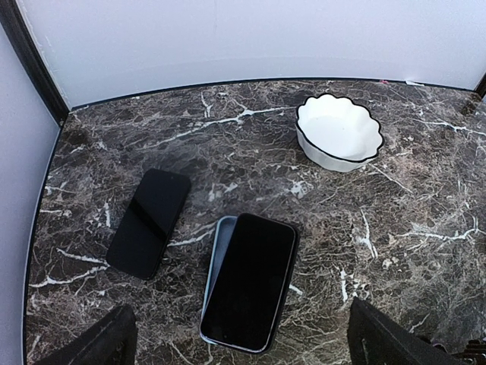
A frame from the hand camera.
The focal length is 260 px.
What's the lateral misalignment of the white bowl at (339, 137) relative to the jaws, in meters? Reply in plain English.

Approximately 0.160 meters right.

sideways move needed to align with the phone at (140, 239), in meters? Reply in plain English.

0.123 meters left or so.

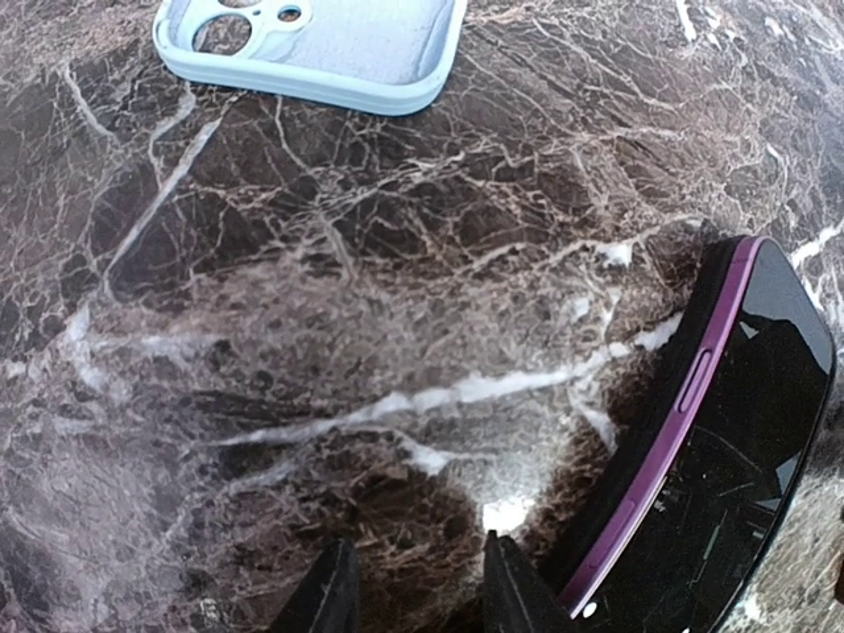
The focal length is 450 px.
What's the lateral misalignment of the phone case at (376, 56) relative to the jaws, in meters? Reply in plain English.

Approximately 0.011 meters left.

